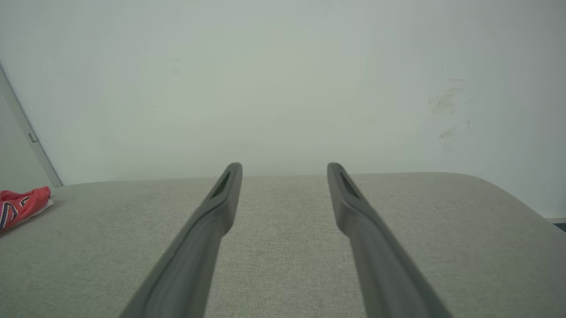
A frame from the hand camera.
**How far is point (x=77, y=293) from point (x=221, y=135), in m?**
0.491

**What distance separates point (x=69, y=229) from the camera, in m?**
0.359

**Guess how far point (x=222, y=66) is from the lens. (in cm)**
59.5

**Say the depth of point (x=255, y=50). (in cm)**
57.0

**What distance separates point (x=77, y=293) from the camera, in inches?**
9.5

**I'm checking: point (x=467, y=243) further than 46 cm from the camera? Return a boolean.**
false

